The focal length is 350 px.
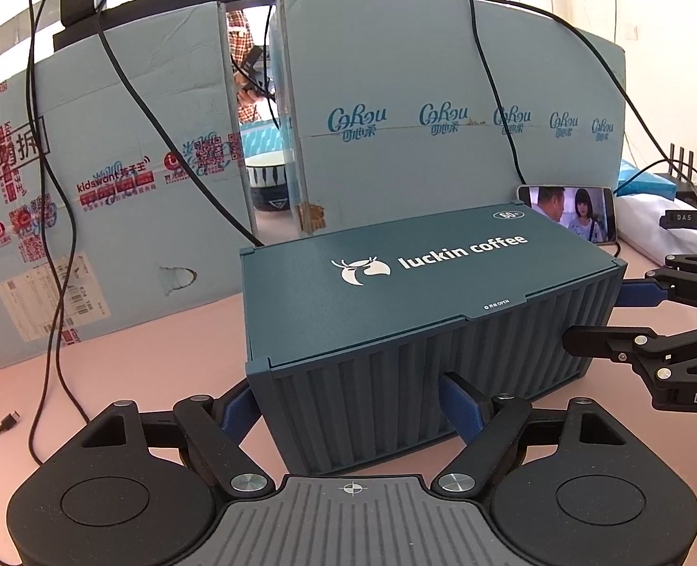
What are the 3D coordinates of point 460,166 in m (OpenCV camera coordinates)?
(0.115, -0.121, 0.341)

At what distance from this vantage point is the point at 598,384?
205mm

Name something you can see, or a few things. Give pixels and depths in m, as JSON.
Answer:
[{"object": "pale cartons", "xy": [439, 156], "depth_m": 0.330}, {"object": "pink tabletop", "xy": [130, 346], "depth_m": 0.285}, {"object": "blue luckin coffee box", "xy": [429, 317], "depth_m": 0.137}]

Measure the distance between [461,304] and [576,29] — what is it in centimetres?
41.8

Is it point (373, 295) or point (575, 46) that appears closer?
point (373, 295)

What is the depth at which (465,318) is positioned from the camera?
0.454ft

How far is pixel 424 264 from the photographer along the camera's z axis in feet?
0.559

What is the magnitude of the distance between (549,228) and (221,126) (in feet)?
0.862

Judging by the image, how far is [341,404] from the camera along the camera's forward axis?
138 mm

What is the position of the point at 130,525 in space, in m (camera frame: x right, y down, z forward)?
(-0.038, 0.041, 0.041)

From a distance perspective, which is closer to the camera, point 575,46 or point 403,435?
point 403,435

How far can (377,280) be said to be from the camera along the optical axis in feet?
0.525

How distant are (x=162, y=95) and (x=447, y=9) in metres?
0.268

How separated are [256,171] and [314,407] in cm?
41.7

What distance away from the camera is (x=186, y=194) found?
0.279m

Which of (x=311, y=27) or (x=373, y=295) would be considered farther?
(x=311, y=27)

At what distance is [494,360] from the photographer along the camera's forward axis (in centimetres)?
15.9

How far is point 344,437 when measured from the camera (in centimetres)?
15.0
